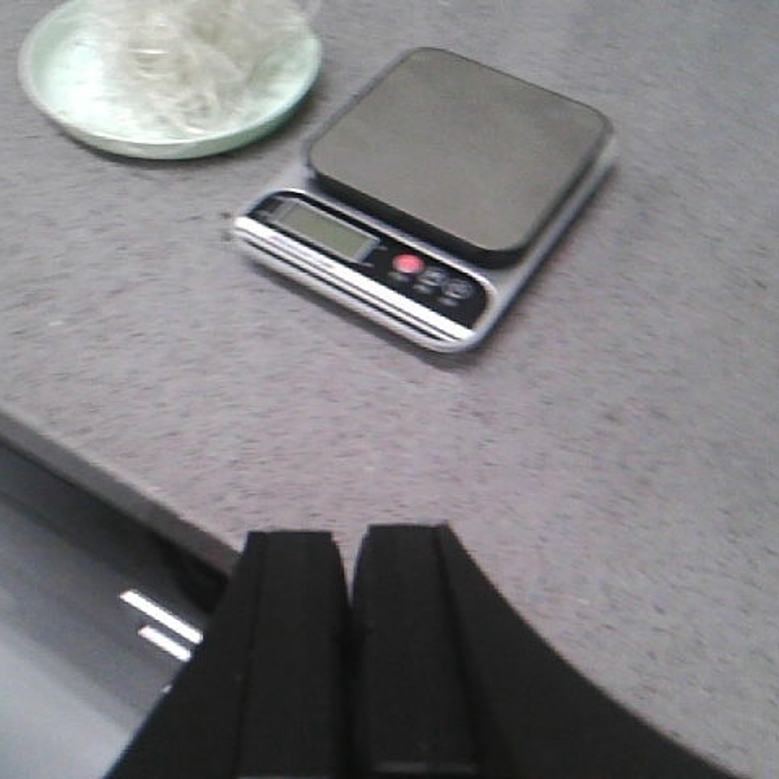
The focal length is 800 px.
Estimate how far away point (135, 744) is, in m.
0.07
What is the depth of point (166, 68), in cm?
46.5
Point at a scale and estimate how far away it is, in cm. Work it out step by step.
Pixel: (421, 210)
Edge pixels: (335, 117), (536, 266)
Apparent span = sqrt((536 - 335)^2 + (266 - 117)^2) = 250 px
Actual span: about 14.2 cm
Distance from the camera = focal length * actual span / apparent span = 800 * 14.2 / 250 = 45.4 cm
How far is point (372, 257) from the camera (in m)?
0.41
